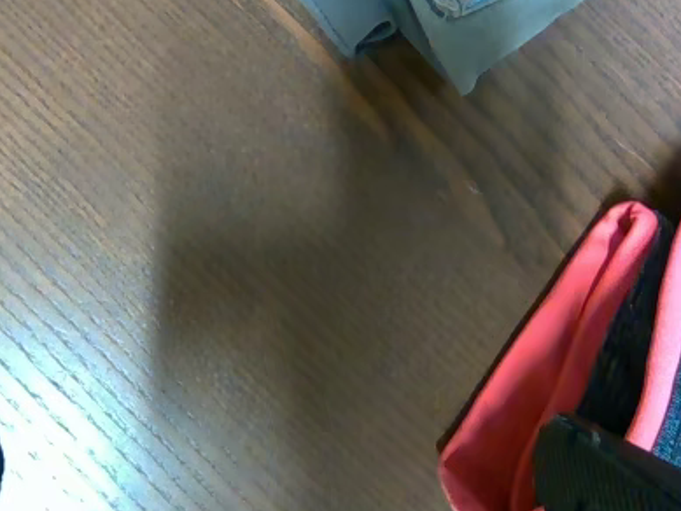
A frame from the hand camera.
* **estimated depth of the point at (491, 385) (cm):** 21.9
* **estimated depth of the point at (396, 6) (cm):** 18.6
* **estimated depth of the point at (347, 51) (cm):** 20.7
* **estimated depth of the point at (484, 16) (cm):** 18.2
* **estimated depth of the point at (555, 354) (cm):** 22.4
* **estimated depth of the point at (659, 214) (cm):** 24.0
